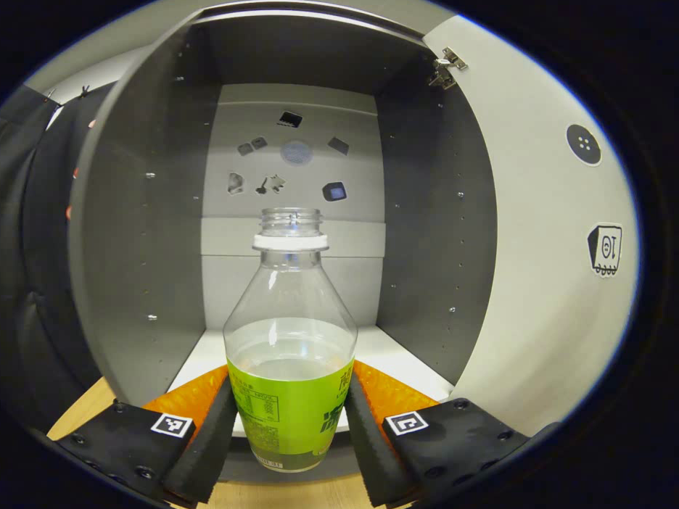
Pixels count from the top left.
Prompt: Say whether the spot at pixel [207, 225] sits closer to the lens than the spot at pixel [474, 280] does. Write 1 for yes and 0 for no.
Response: 0

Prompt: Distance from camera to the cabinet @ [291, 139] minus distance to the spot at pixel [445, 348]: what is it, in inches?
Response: 4.8

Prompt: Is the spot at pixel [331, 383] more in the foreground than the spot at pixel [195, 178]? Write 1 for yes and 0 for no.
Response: 1

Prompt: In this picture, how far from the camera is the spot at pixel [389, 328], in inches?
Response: 16.9

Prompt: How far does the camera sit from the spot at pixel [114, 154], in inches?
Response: 4.1

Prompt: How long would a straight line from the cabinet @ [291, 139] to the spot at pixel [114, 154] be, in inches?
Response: 13.9

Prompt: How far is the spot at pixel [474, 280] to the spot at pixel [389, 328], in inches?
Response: 9.1

